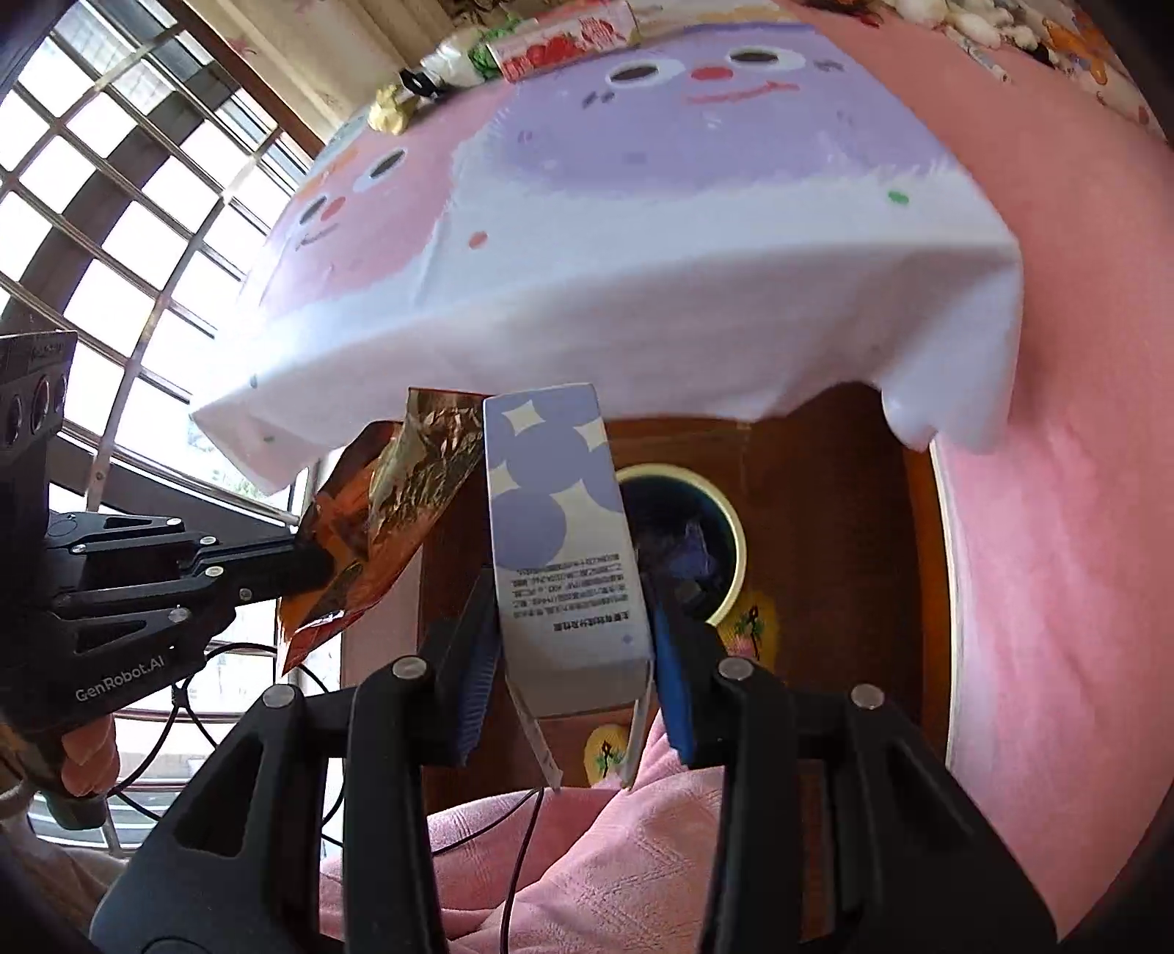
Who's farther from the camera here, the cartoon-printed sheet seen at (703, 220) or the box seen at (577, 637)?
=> The cartoon-printed sheet.
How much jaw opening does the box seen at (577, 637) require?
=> 0.03 m.
